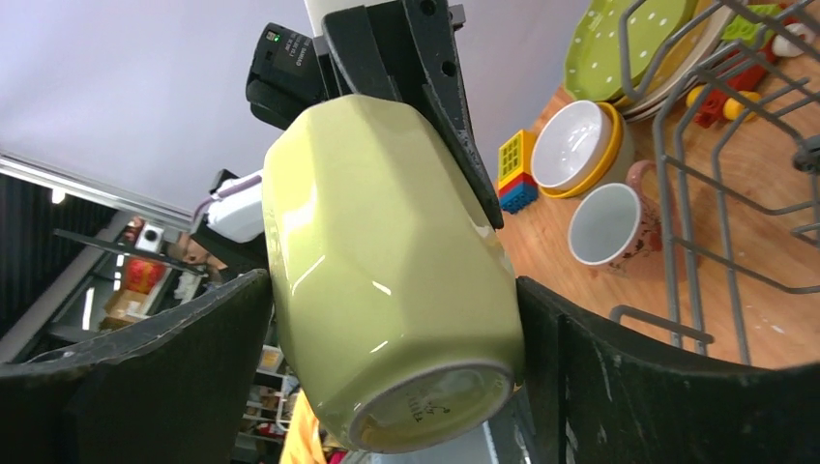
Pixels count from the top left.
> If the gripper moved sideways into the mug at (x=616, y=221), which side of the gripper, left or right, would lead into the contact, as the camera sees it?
right
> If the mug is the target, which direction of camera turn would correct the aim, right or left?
right
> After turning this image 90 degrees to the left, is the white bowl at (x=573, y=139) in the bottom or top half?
top
